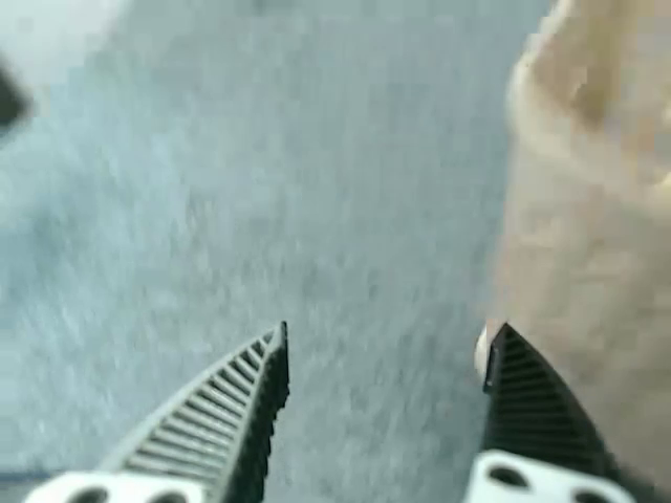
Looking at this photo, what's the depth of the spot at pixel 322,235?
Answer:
10.6 inches
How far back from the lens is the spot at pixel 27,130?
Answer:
12.4 inches
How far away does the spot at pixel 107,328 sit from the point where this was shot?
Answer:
10.0 inches
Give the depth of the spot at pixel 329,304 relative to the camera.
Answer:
9.9 inches
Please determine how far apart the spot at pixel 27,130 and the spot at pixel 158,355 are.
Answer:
7.3 inches
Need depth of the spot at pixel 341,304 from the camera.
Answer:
9.9 inches
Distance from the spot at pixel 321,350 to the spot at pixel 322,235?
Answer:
2.6 inches
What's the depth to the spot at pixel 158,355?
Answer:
9.7 inches
